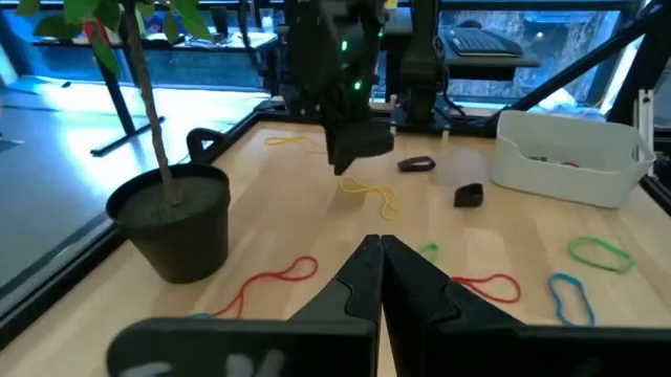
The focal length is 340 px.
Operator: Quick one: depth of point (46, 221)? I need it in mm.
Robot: 1889 mm.
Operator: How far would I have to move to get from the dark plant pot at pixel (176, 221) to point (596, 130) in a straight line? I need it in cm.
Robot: 63.0 cm.
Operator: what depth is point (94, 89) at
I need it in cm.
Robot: 389.5 cm.
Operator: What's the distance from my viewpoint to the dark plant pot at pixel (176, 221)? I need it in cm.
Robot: 31.3 cm.
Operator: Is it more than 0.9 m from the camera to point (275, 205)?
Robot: No.
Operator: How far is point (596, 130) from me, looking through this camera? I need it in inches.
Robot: 21.6 in.
